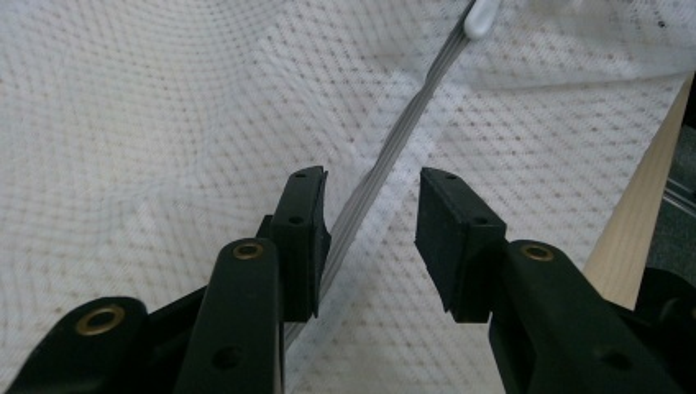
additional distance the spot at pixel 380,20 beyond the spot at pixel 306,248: 9.8 cm
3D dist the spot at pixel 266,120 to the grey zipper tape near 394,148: 6.5 cm
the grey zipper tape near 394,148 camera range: 18.0 cm
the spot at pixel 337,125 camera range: 17.8 cm
